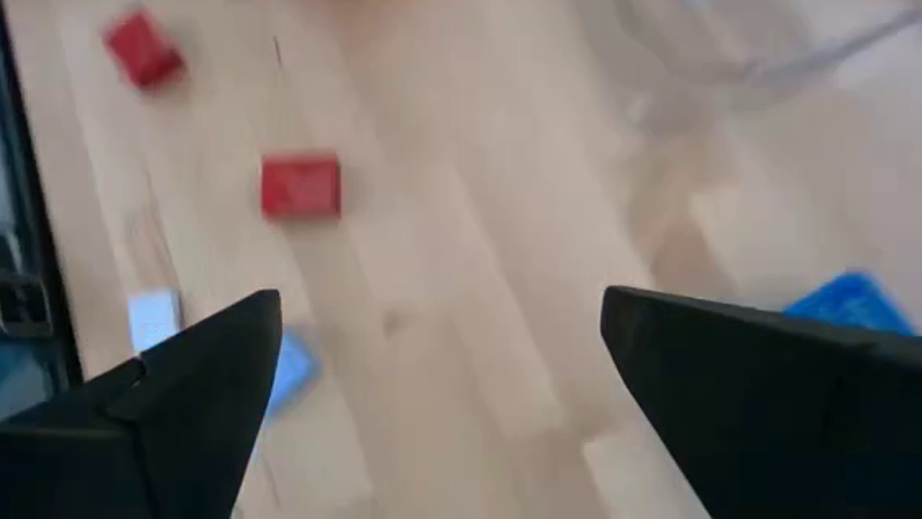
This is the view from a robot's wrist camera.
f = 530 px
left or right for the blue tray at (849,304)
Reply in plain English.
To grasp the blue tray at (849,304), the jaws have to slide right.
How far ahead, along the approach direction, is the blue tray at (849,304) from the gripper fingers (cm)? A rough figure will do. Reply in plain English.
Moving straight along its axis, the tool tip reaches the level of the blue tray at (849,304) after 18 cm.
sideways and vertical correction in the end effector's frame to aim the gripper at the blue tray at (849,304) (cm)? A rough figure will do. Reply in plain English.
The alignment correction needed for the blue tray at (849,304) in gripper coordinates is 26 cm right and 10 cm down.
